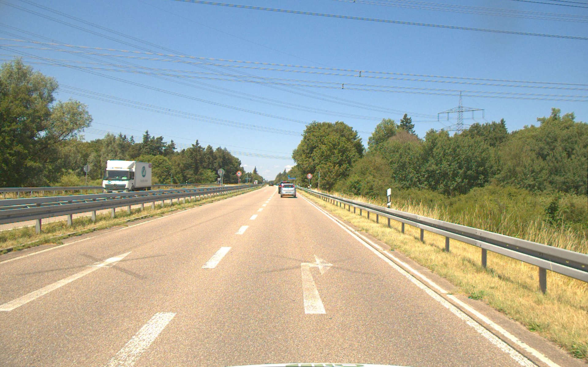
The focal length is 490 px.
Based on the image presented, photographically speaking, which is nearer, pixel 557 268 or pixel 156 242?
pixel 557 268

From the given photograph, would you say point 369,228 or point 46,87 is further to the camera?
point 46,87

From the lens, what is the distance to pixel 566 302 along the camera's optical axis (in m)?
6.12

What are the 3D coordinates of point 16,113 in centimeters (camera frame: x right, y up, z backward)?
(-2907, 655, -5082)

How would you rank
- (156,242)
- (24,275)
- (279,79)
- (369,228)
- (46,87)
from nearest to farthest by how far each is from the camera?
1. (24,275)
2. (156,242)
3. (369,228)
4. (279,79)
5. (46,87)

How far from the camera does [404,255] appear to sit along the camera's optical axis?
35.6 feet

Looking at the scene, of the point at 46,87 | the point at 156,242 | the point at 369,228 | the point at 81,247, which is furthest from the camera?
the point at 46,87

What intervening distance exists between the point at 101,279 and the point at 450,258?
645 cm

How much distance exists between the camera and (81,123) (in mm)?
58140

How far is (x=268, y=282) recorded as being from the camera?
306 inches

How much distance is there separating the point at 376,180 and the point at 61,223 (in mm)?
31542

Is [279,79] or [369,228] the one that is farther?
[279,79]

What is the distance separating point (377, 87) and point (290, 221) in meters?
31.6

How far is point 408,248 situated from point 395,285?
418 centimetres

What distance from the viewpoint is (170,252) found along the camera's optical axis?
10847 mm

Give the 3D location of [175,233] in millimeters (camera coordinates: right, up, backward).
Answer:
(-3778, -1536, -15140)

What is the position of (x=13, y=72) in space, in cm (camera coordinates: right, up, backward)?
(-3144, 1132, -5456)

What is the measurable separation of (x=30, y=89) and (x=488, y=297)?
5817 centimetres

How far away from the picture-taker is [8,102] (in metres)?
51.1

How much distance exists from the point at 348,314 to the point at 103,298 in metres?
3.22

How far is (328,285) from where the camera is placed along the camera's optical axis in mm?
7526

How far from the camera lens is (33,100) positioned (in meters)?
53.7

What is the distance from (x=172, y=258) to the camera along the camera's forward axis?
10.1 metres
